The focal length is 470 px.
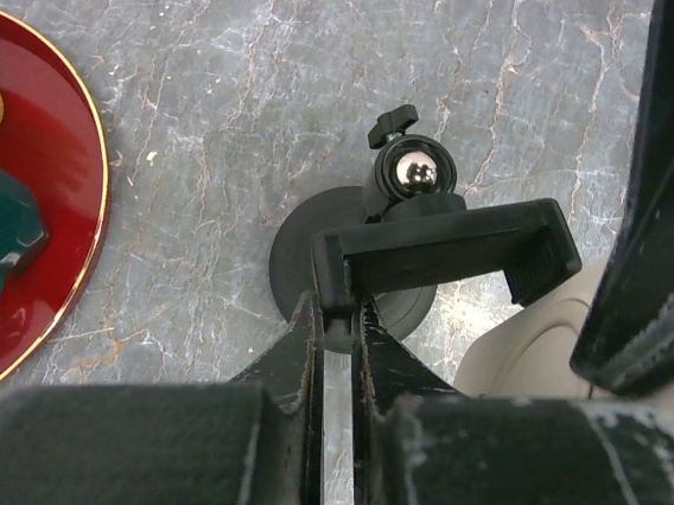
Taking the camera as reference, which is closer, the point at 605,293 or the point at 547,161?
the point at 605,293

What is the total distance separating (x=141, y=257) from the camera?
31.8 centimetres

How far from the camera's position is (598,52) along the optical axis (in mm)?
353

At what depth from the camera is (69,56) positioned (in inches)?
13.66

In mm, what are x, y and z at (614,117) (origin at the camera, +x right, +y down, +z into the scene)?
(210, -102, 343)

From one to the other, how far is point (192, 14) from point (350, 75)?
0.432ft

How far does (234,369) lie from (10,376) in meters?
0.144

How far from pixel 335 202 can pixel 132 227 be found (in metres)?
0.141

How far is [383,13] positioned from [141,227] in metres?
0.243

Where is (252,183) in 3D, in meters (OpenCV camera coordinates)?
(-0.060, -0.049, 0.330)

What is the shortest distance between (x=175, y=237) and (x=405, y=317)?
165 millimetres

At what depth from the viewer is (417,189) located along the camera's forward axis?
0.147m

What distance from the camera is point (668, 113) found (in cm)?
7.9

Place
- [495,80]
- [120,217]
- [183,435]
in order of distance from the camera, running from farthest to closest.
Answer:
[495,80], [120,217], [183,435]

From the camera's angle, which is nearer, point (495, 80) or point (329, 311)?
point (329, 311)

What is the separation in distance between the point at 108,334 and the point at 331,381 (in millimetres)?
271

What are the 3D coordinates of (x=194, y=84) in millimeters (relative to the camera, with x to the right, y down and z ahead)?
(-106, -124, 344)

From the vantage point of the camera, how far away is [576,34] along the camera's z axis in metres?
0.356

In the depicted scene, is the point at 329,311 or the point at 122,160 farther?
the point at 122,160

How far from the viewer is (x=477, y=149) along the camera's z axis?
336mm

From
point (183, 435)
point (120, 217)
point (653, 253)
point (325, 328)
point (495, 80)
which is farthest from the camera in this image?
point (495, 80)

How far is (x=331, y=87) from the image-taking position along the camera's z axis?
1.131ft

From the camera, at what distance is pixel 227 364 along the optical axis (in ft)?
1.003
